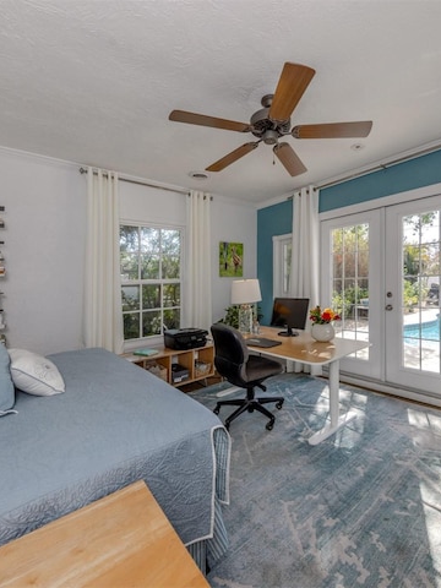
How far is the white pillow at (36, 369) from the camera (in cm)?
150.1
